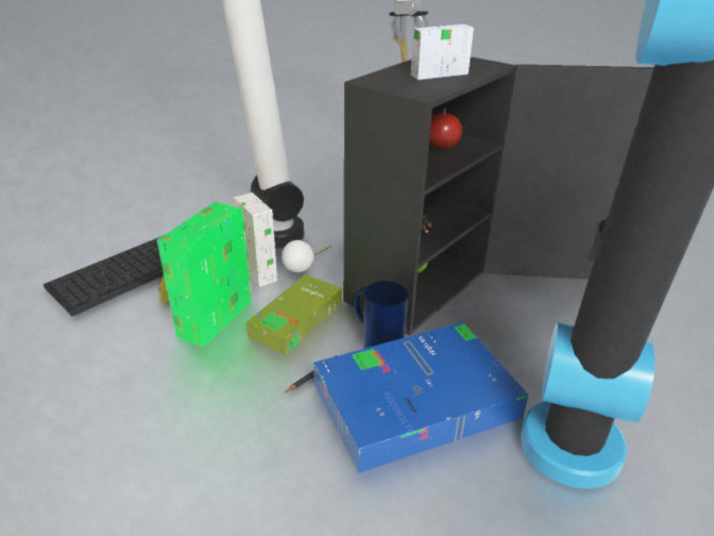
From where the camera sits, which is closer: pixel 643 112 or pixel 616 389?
pixel 643 112

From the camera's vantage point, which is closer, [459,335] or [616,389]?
[616,389]

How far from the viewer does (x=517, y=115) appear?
1052mm

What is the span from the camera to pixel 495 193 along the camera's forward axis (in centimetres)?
113.8

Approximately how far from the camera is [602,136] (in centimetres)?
106.2

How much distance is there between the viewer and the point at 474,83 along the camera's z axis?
0.920 metres

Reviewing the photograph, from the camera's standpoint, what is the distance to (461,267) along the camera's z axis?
124.6 centimetres

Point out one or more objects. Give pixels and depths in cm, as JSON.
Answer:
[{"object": "box", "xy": [415, 395], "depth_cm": 87.7}, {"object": "mug", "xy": [383, 317], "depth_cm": 96.6}]

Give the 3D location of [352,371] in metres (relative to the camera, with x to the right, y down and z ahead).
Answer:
(-0.008, 0.162, 0.915)

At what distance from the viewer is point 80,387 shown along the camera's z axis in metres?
0.944

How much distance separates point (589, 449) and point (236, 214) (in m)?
0.661

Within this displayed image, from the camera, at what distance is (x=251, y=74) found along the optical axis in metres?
1.106

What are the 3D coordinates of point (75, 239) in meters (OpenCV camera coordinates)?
(-0.652, -0.065, 1.333)

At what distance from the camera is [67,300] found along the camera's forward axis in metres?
1.112

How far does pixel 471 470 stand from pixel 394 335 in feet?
0.832

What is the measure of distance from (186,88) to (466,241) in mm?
1563

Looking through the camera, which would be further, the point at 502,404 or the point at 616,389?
the point at 502,404

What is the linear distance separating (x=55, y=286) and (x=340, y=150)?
0.938 m
